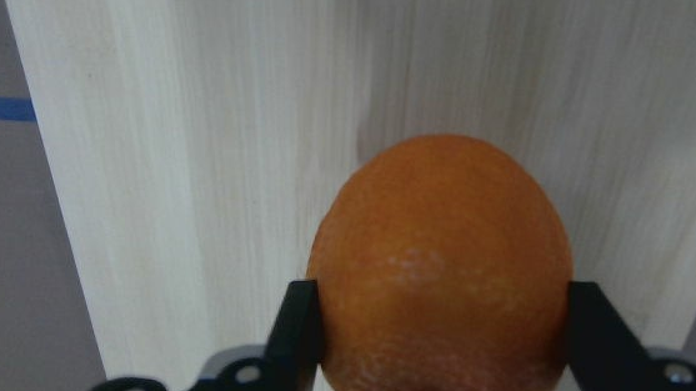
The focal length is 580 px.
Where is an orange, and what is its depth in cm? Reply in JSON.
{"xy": [439, 266], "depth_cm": 13.0}
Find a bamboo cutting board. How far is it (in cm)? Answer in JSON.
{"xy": [248, 10], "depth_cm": 18.6}
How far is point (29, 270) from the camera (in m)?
0.256
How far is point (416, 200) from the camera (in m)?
0.143
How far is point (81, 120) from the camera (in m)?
0.210
